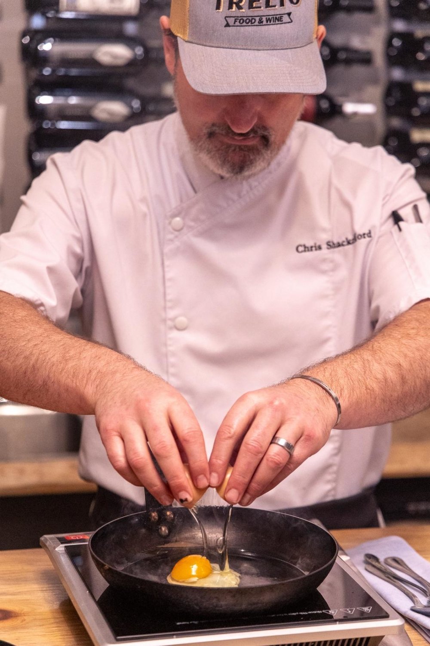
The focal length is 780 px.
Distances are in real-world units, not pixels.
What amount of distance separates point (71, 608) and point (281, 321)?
0.80 metres

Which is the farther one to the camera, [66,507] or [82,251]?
[66,507]

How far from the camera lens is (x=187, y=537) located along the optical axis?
3.58ft

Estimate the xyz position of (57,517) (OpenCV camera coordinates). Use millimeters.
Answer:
(-462, 569, 2289)

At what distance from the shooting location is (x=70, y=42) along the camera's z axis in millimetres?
2248

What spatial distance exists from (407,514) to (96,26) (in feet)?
5.87

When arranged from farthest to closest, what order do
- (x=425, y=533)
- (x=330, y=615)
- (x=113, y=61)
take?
(x=113, y=61) > (x=425, y=533) > (x=330, y=615)

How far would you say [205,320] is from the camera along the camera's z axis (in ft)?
5.41

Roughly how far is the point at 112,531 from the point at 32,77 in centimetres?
168

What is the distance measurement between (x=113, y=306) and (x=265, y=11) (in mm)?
656

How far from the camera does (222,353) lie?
5.38ft

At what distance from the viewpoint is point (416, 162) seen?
8.24ft

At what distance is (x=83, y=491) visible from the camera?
2.28 metres

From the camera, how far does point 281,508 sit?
5.23ft

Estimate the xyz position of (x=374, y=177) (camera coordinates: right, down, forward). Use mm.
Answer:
(357, -324, 1745)

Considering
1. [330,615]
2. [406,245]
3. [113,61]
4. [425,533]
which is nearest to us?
[330,615]

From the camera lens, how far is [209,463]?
1.01 metres

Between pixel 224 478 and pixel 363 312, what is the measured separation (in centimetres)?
82

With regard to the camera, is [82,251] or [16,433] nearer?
[82,251]

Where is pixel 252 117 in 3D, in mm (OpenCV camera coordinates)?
(69, -378, 1441)

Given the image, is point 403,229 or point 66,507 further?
point 66,507

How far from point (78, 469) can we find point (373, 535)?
26.8 inches

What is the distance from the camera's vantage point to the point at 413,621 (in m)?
1.01
